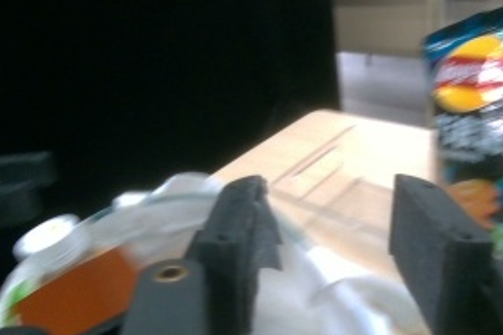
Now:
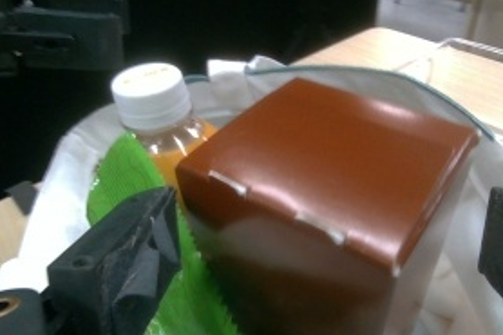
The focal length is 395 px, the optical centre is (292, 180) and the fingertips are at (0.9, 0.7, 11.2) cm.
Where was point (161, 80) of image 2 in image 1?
[58, 232]
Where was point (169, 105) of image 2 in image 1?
[64, 250]
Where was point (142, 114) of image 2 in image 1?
[43, 263]
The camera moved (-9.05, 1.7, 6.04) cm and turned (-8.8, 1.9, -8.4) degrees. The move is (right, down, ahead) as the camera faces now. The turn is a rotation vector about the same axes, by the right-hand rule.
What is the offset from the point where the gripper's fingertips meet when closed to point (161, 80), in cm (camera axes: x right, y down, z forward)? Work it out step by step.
In image 1: (58, 232)
Lens distortion: small
Without the rotation = (58, 232) rotated by (8.8, -1.9, 8.4) degrees = (40, 135)
Disparity in x = 40 - 161 = -121 px
Pixels from centre = 40 - 292 = -252 px
Depth = (focal length × move right - pixels from centre × move ahead) / disparity = (395 × (-9.05) - (-252) × 6.04) / (-121) = (-3574.75 - (-1522.08)) / (-121) = -2052.67 / (-121) = 17.0 cm
Right of the camera = (x - centre x) × depth / focal length = (161 - 292) × 17.0 / 395 = -5.6 cm
Down from the camera = (y - centre y) × depth / focal length = (80 - 180) × 17.0 / 395 = -4.3 cm
From the fingertips = (right, down, depth) - fingertips = (-5.6, -4.3, 17.0) - (0.9, 0.7, 11.2) = (-6.5, -5.0, 5.8) cm
If I closed now, would that point be between the fingertips? no
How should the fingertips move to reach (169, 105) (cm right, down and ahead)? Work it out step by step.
In image 1: (64, 250)
Lens distortion: small
Without the rotation = (64, 250) rotated by (8.8, -1.9, 8.4) degrees = (45, 154)
Disparity in x = 45 - 169 = -124 px
Pixels from centre = 45 - 292 = -247 px
Depth = (focal length × move right - pixels from centre × move ahead) / disparity = (395 × (-9.05) - (-247) × 6.04) / (-124) = (-3574.75 - (-1491.88)) / (-124) = -2082.87 / (-124) = 16.8 cm
Right of the camera = (x - centre x) × depth / focal length = (169 - 292) × 16.8 / 395 = -5.2 cm
Down from the camera = (y - centre y) × depth / focal length = (105 - 180) × 16.8 / 395 = -3.2 cm
From the fingertips = (right, down, depth) - fingertips = (-5.2, -3.2, 16.8) - (0.9, 0.7, 11.2) = (-6.1, -3.9, 5.6) cm
If I closed now, would that point be between the fingertips? no
